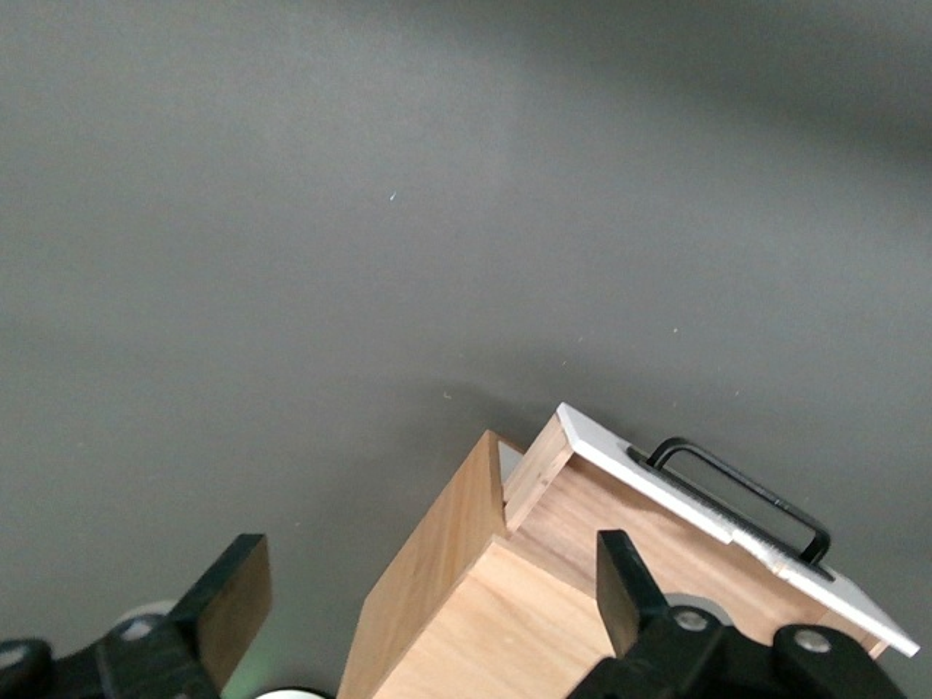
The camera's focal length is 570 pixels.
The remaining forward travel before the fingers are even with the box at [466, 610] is 22.9 centimetres.
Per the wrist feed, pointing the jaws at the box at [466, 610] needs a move down.
